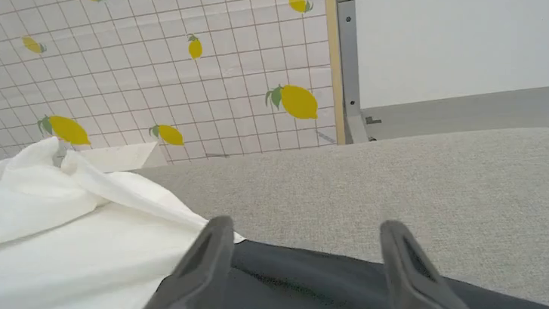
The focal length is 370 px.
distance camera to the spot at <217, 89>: 88.0 centimetres
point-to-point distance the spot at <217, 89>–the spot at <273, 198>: 58.9 centimetres
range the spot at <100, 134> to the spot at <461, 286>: 94.9 centimetres
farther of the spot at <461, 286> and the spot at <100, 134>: the spot at <100, 134>
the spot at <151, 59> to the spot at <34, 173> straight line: 56.6 centimetres
